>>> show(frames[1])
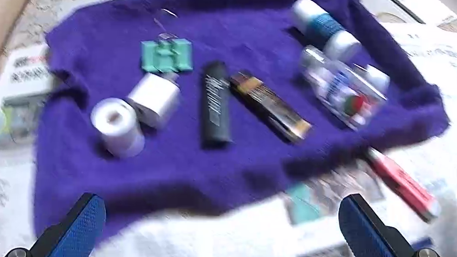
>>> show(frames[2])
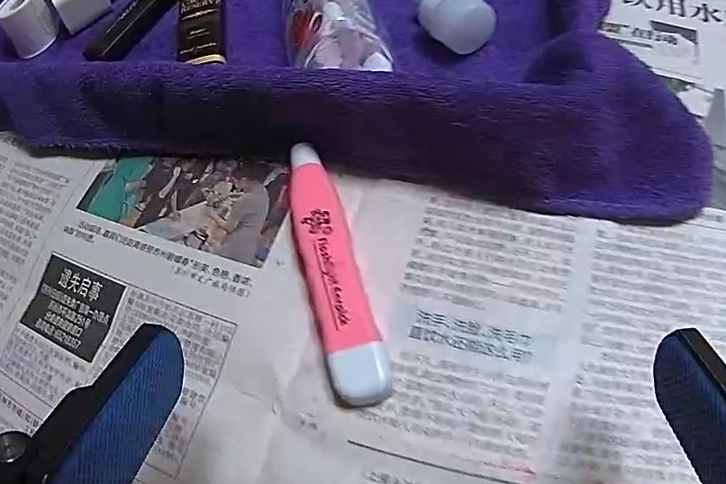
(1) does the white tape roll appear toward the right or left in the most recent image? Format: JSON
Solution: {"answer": "left"}
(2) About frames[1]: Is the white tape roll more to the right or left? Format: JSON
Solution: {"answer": "left"}
